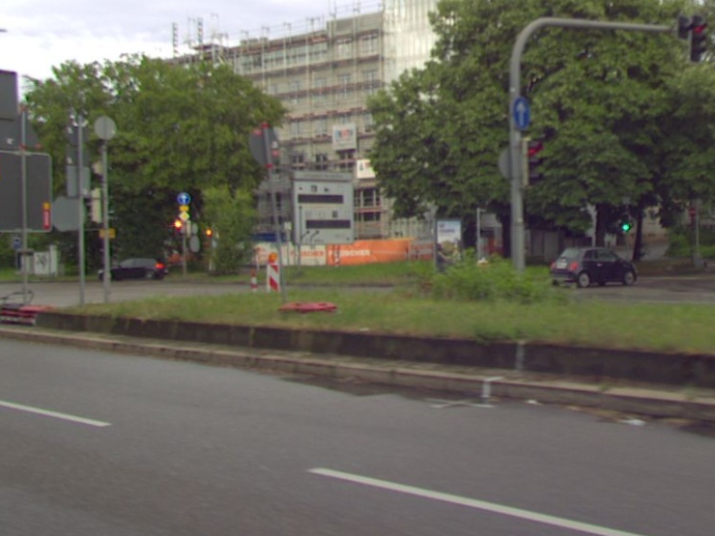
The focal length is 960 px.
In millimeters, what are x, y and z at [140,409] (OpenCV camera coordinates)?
(-2329, 1504, 10900)

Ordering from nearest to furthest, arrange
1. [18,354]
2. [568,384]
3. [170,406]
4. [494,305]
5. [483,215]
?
[568,384]
[170,406]
[494,305]
[18,354]
[483,215]

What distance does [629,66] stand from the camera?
150 ft

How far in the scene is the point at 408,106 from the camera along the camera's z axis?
166 feet

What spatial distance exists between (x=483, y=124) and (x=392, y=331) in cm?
3760

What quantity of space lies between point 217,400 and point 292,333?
2.79 m

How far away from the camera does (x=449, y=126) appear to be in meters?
50.3

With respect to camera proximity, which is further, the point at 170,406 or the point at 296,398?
the point at 296,398

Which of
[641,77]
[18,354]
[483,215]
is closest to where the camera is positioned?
[18,354]

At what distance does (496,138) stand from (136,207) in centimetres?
2579

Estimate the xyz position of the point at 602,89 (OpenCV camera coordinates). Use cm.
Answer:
(1303, -923, 4981)

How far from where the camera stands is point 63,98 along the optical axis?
64.5 meters

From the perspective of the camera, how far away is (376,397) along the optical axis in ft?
37.5

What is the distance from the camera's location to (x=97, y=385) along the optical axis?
522 inches

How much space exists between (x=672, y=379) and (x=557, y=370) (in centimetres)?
134

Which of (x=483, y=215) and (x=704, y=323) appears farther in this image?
(x=483, y=215)

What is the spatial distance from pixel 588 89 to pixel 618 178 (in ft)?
15.3

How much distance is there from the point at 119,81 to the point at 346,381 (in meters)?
64.4

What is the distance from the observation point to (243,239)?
5053 cm

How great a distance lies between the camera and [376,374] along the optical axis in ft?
39.4

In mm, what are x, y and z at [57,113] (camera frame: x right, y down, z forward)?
(-19528, -9934, 65777)

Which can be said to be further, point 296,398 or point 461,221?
point 461,221

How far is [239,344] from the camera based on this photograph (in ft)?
48.0
